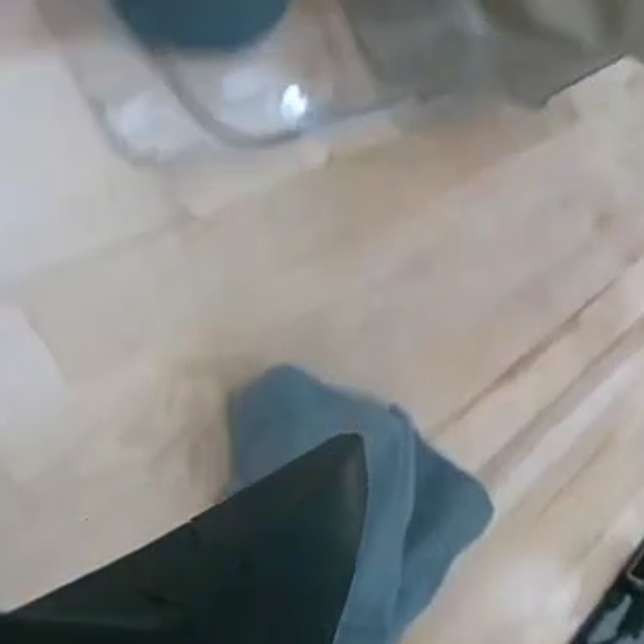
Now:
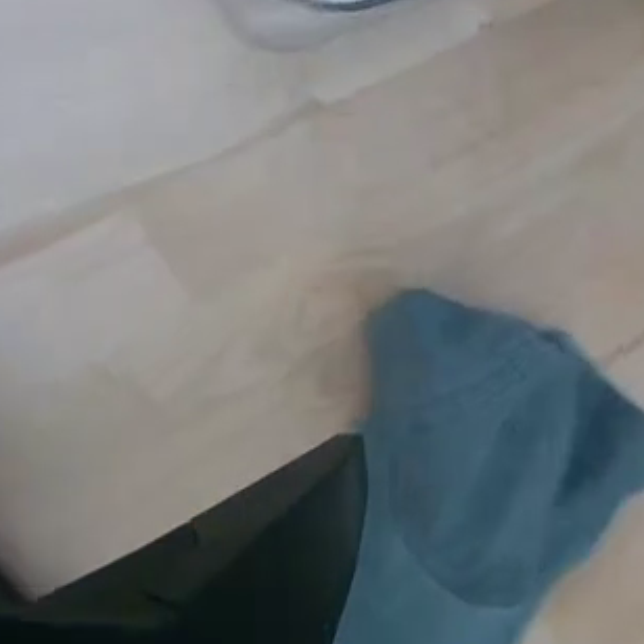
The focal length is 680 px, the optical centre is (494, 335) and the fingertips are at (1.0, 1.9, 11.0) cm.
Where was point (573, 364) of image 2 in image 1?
[412, 432]
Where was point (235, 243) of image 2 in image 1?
[112, 332]
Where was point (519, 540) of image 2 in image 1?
[379, 585]
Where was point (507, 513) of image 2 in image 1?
[367, 560]
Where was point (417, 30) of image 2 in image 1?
[274, 159]
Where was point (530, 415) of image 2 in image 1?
[384, 472]
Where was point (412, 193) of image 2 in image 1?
[269, 290]
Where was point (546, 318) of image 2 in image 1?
[385, 393]
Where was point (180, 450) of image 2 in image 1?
[52, 532]
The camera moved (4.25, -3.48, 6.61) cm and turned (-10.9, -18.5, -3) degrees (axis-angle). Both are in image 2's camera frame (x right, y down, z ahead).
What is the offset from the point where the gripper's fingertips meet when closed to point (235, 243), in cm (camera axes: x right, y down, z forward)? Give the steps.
Match in image 1: (112, 332)
Lens distortion: small
Without the rotation = (112, 332) rotated by (10.9, 18.5, 3) degrees = (364, 195)
Shift in x = 364 - 235 = 129 px
Pixels from centre = 364 - 494 = -130 px
Depth = (focal length × move right - pixels from centre × move ahead) / shift = (680 × 4.25 - (-130) × 6.61) / 129 = (2890 - (-859.3)) / 129 = 3749.3 / 129 = 29.1 cm
Right of the camera = (x - centre x) × depth / focal length = (235 - 494) × 29.1 / 680 = -11.1 cm
Down from the camera = (y - centre y) × depth / focal length = (243 - 335) × 29.1 / 680 = -3.9 cm
From the fingertips = (right, down, depth) - fingertips = (-11.1, -3.9, 29.1) - (1.0, 1.9, 11.0) = (-12.1, -5.8, 18.1) cm
Between the fingers? no
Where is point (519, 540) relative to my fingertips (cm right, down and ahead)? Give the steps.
Match in image 1: (379, 585)
Lens distortion: small
Without the rotation = (379, 585) rotated by (10.9, 18.5, 3) degrees = (592, 444)
Shift in y = 444 - 540 = -96 px
Pixels from centre = 444 - 335 = 109 px
Depth = (focal length × move down - pixels from centre × move ahead) / shift = (680 × (-3.48) - 109 × 6.61) / (-96) = (-2366.4 - 720.49) / (-96) = -3086.89 / (-96) = 32.2 cm
Right of the camera = (x - centre x) × depth / focal length = (519 - 494) × 32.2 / 680 = 1.2 cm
Down from the camera = (y - centre y) × depth / focal length = (540 - 335) × 32.2 / 680 = 9.7 cm
From the fingertips = (right, down, depth) - fingertips = (1.2, 9.7, 32.2) - (1.0, 1.9, 11.0) = (0.2, 7.8, 21.2) cm
Between the fingers? no
